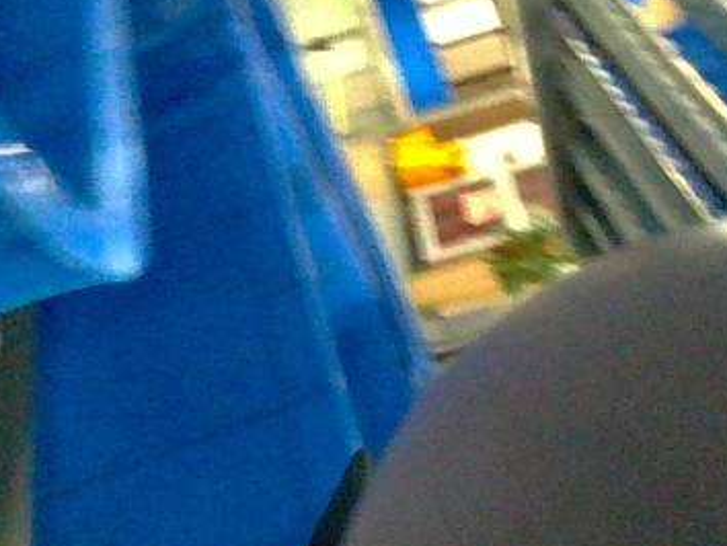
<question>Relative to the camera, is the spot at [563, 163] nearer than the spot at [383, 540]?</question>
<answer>no</answer>
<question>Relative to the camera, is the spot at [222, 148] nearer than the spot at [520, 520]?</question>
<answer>no</answer>
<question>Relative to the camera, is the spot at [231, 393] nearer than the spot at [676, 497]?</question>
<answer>no</answer>
